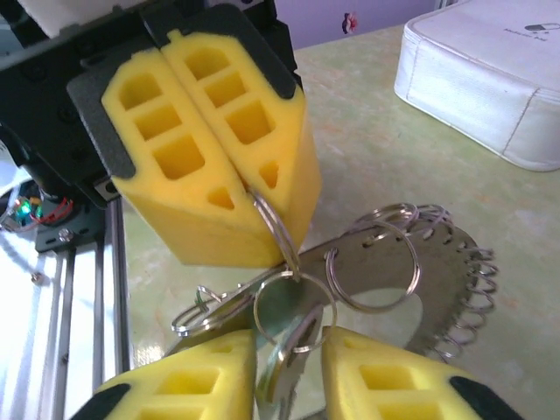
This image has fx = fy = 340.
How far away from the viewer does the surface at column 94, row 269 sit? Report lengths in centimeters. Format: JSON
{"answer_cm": 34.8}
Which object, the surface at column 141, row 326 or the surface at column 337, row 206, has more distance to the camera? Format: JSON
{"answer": "surface at column 337, row 206"}
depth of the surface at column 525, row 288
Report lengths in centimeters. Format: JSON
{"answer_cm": 29.4}
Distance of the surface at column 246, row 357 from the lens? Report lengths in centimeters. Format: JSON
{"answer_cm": 7.5}
